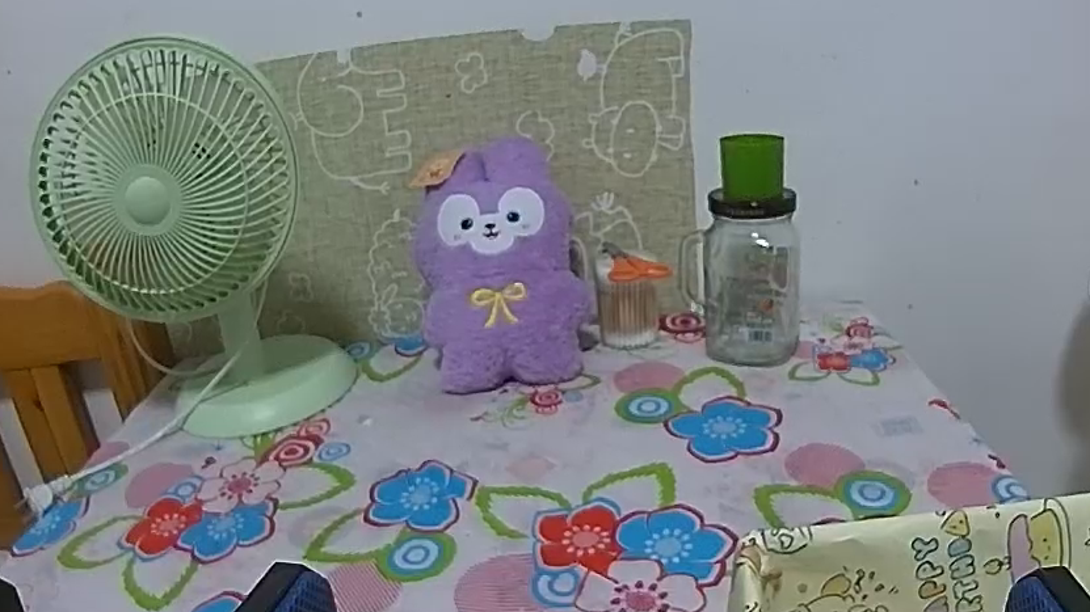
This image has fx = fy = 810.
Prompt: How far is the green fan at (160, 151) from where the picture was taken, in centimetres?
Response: 46.5 centimetres.

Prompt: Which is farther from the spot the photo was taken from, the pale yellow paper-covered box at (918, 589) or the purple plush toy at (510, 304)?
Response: The purple plush toy.

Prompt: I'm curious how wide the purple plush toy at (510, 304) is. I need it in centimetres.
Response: 12.2 centimetres.

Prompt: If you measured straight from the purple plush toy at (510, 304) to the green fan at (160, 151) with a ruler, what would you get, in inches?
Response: 11.8 inches.

